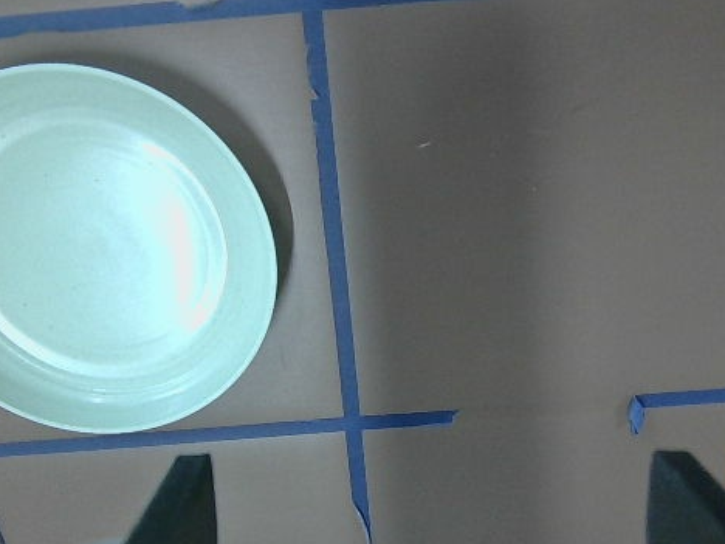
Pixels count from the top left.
- What's the 3D distance the spot at <17, 302> to the spot at <192, 17>?
- approximately 7.1 in
- Estimate depth: the spot at <191, 395>.
- approximately 15.9 in
- For this image, determine the depth of the spot at <192, 17>.
- approximately 13.8 in
- What distance separates the spot at <632, 265> from the camera?
- approximately 15.5 in
